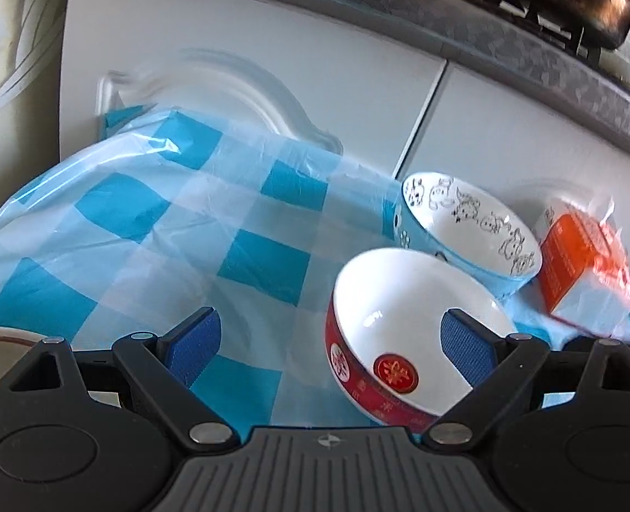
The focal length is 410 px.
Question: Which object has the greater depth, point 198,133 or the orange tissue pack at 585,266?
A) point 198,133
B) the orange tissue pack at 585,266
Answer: A

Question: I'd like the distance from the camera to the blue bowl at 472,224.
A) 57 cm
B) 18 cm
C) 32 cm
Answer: C

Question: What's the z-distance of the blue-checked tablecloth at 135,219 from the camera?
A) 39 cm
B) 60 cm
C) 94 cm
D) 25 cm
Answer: D

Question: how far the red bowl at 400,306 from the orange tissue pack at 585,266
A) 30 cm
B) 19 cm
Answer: B

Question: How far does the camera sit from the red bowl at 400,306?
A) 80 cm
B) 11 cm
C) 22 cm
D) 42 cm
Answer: C

